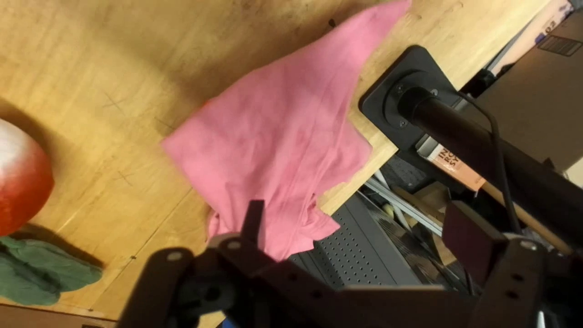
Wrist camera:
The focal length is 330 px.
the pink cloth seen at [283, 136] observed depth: 0.245 m
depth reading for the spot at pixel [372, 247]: 1.024 m
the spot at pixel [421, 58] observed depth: 0.296 m
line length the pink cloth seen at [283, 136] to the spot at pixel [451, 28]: 0.185 m
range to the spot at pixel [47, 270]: 0.298 m
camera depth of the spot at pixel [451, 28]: 0.295 m
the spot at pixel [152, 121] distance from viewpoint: 0.267 m
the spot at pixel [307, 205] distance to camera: 0.293 m
